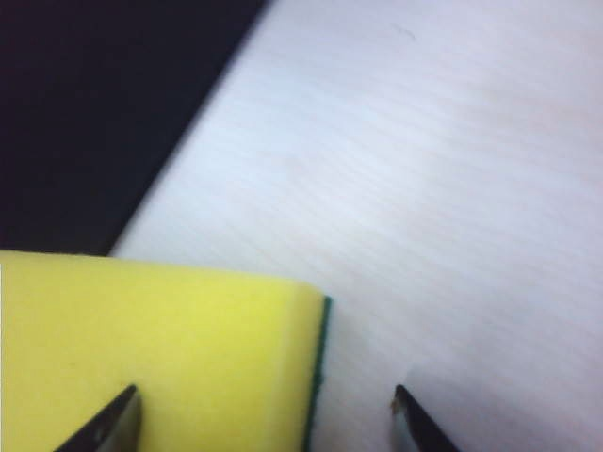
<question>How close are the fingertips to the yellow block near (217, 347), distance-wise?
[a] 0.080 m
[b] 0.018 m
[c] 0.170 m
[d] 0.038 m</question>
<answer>b</answer>
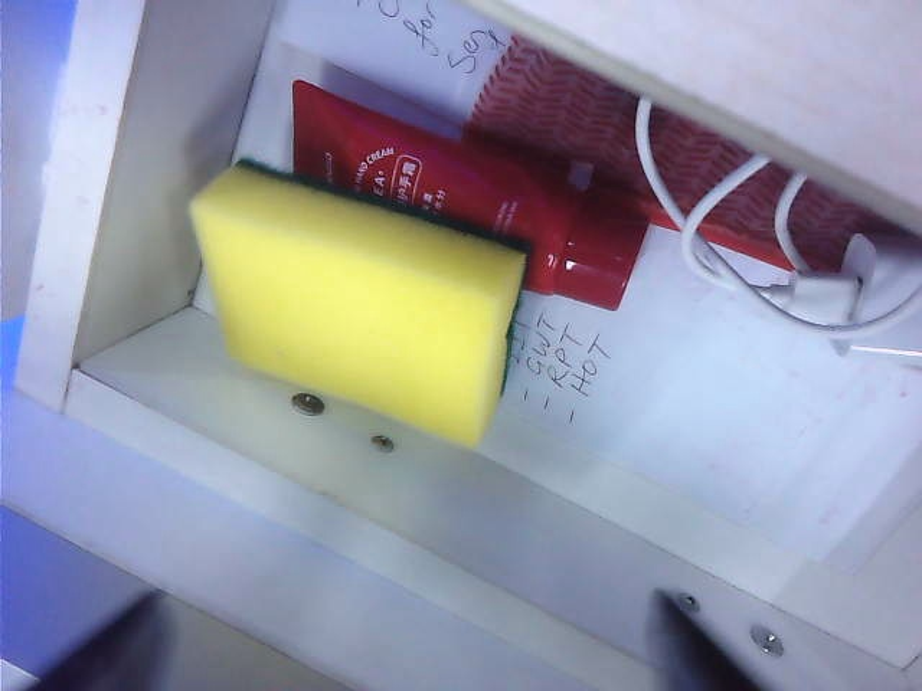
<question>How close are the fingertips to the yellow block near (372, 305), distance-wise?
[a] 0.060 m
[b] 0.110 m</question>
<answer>b</answer>
